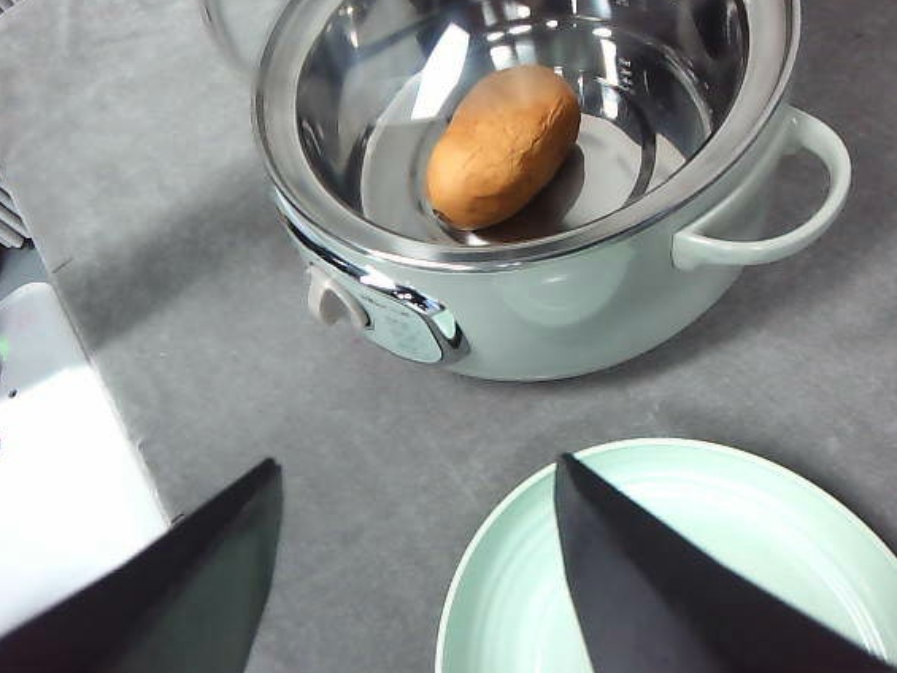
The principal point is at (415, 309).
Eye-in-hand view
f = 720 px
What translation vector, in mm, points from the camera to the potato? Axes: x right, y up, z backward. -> (44, 81, -337)
